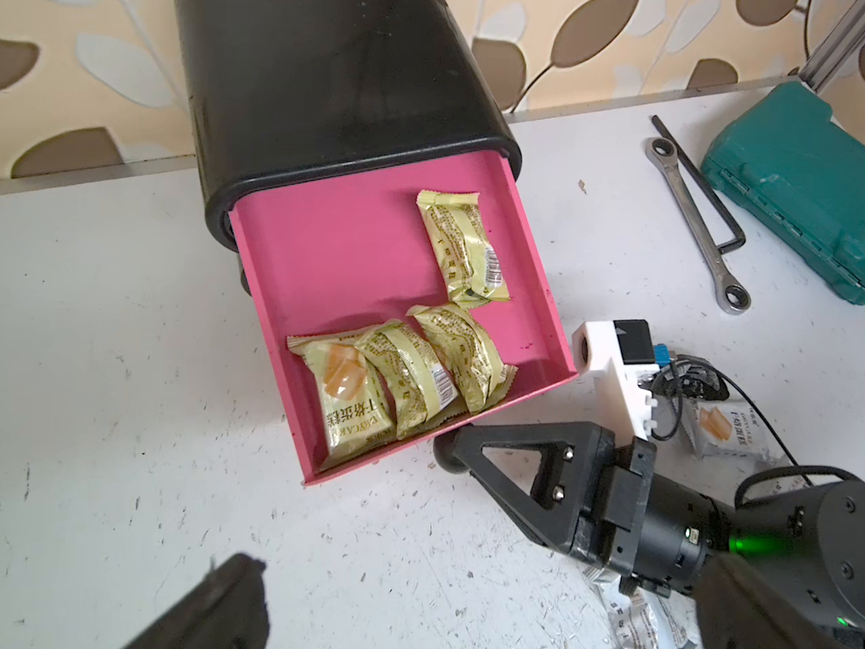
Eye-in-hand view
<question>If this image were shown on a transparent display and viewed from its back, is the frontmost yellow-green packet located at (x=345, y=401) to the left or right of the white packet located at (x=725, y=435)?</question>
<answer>Right.</answer>
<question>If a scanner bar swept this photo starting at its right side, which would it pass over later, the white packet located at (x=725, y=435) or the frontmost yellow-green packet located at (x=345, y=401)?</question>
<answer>The frontmost yellow-green packet.</answer>
